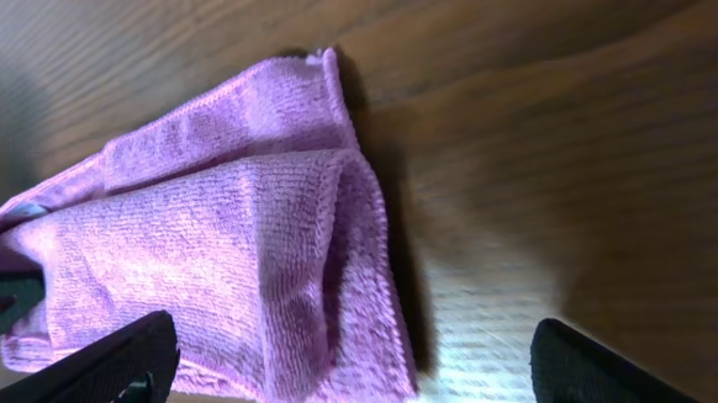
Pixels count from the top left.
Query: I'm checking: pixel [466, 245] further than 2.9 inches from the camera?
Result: yes
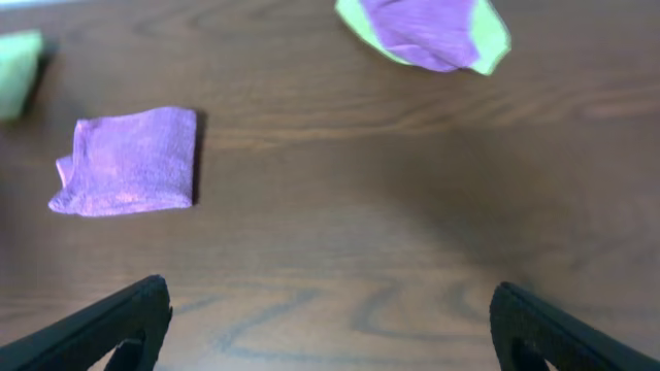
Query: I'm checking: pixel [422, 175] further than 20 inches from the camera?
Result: no
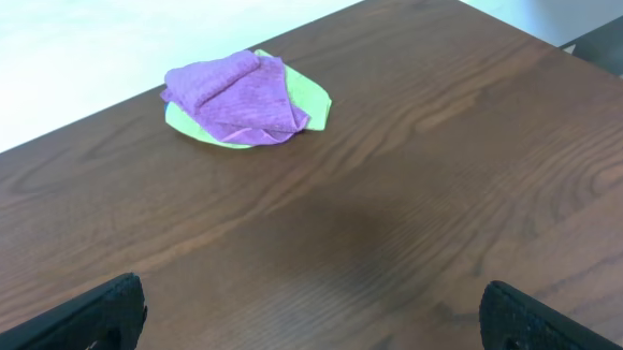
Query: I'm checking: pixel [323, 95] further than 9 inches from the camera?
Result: yes
